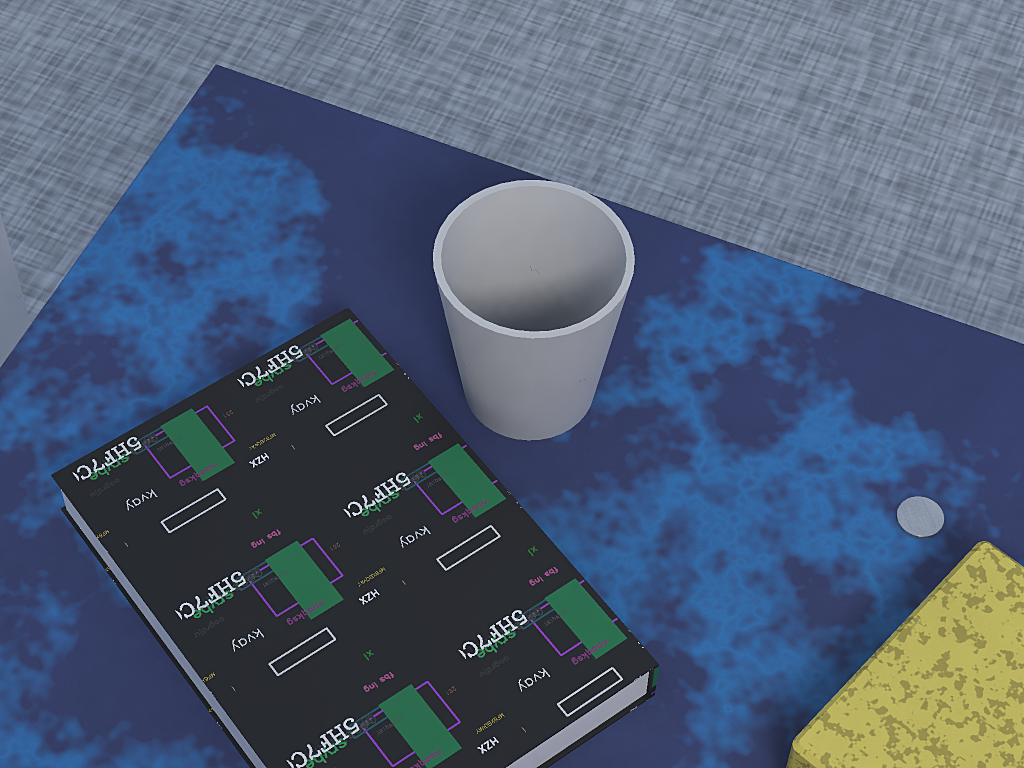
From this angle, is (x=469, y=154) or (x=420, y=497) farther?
(x=469, y=154)

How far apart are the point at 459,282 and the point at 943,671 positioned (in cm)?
23.1

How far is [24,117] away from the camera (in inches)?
71.41

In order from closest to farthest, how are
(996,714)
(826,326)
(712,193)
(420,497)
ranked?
(996,714)
(420,497)
(826,326)
(712,193)

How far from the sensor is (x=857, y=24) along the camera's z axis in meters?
1.887

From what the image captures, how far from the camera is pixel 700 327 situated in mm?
899

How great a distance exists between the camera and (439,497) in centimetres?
82.2

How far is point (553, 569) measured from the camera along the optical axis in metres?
0.805

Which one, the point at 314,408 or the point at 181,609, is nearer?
the point at 181,609

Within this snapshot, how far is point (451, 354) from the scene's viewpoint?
88.9 cm

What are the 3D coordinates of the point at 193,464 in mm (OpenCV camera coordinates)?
(-118, 30, 829)

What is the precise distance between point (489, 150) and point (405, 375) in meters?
0.965

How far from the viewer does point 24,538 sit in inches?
32.98

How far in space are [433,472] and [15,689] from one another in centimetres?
17.0

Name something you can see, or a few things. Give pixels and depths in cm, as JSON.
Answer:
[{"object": "book", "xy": [351, 572], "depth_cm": 80.3}]

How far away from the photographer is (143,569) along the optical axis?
31.59 inches

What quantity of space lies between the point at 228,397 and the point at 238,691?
12.5cm

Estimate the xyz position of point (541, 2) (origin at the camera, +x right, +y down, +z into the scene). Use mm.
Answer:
(25, -325, 1897)
